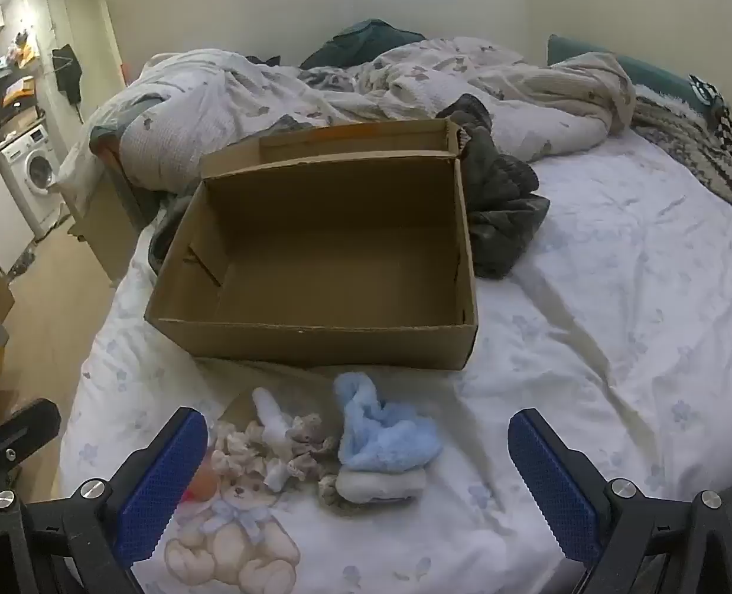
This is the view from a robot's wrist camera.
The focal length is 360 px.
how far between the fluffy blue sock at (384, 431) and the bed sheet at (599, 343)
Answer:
Roughly 23.4 centimetres.
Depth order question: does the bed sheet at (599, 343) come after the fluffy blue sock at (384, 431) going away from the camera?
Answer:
Yes.
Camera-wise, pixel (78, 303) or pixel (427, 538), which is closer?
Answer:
Pixel (427, 538).
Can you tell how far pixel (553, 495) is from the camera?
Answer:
Roughly 7.3 centimetres.
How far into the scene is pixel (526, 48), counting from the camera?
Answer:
Roughly 144.4 centimetres.
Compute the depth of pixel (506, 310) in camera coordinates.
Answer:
Roughly 37.0 centimetres.
